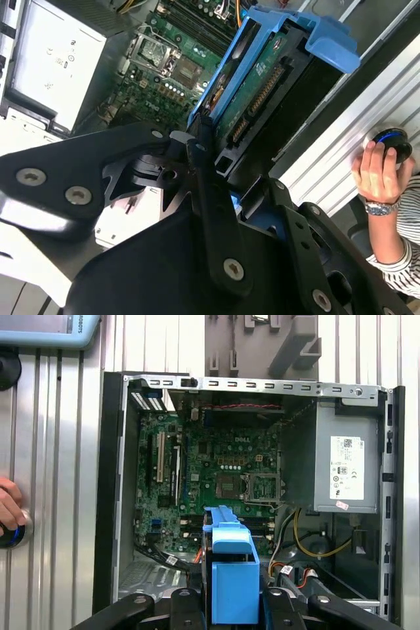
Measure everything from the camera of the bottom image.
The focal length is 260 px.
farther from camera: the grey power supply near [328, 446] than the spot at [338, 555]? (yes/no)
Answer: no
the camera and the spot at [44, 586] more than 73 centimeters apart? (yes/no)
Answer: no
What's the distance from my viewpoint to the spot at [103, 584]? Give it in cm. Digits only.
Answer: 29
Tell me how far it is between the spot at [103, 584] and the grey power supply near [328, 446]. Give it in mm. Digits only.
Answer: 313
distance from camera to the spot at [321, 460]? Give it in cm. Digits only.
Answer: 32
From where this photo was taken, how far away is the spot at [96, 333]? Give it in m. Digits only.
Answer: 0.48
